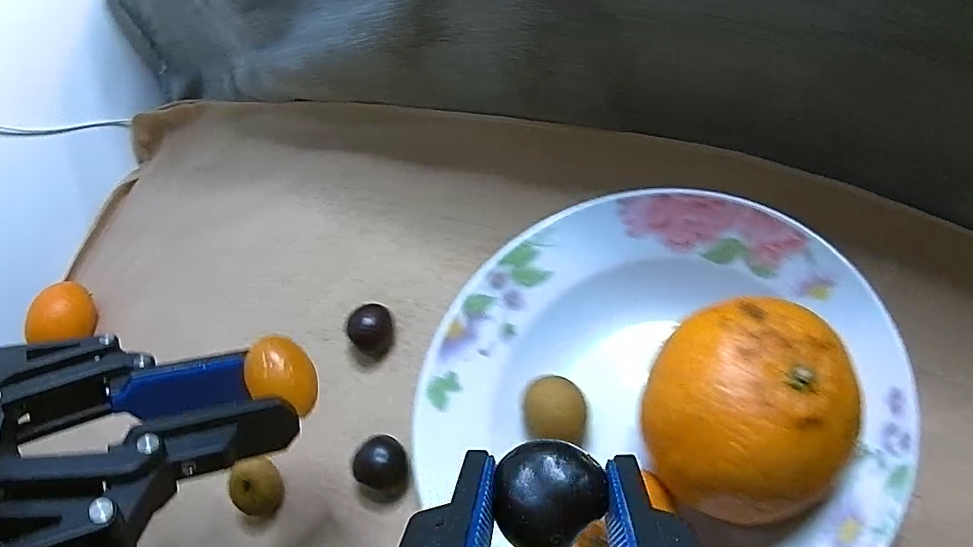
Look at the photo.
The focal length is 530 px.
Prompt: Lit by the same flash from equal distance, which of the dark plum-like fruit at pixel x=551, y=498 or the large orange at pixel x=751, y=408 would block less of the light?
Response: the dark plum-like fruit

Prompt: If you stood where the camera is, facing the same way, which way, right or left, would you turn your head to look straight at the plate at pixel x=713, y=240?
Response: right

